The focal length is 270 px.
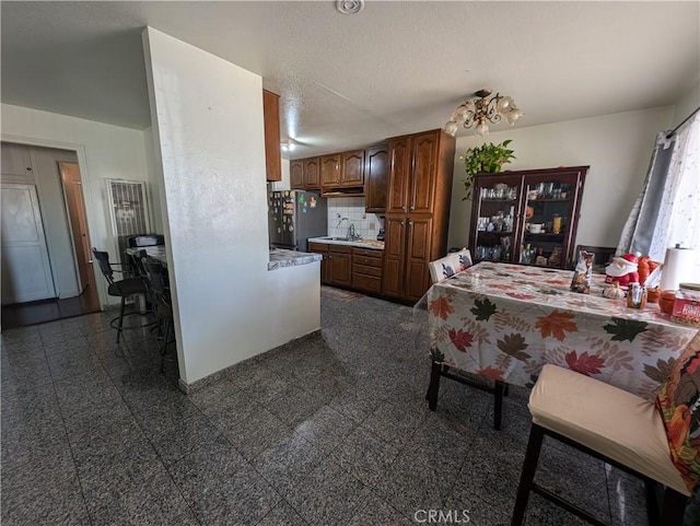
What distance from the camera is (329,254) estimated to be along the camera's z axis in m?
4.60

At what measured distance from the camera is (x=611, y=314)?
119 cm

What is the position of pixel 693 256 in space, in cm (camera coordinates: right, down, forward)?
(172, -3, 133)

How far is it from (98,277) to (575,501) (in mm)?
4853

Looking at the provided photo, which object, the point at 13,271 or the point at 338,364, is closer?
the point at 338,364

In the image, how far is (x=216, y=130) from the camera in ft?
6.03

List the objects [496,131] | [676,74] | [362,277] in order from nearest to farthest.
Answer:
[676,74] → [496,131] → [362,277]

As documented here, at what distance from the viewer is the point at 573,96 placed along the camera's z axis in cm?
231

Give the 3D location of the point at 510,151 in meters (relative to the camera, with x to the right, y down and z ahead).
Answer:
(1.81, -1.26, 3.01)

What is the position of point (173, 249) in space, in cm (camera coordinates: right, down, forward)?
(-114, -8, 172)

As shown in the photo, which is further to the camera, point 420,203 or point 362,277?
point 362,277

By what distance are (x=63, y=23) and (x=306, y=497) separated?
278cm

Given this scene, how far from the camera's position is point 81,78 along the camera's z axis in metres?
2.11

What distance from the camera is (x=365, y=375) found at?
2.14 metres

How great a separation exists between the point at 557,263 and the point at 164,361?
13.2ft

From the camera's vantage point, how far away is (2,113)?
104 inches

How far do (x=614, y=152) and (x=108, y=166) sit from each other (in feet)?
18.9

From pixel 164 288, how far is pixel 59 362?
1.20 meters

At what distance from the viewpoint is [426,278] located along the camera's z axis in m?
3.55

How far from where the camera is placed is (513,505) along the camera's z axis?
1.20m

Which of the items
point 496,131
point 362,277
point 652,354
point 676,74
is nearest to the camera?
point 652,354

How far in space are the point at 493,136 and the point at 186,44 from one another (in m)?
3.34

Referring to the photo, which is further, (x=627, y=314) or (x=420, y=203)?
(x=420, y=203)
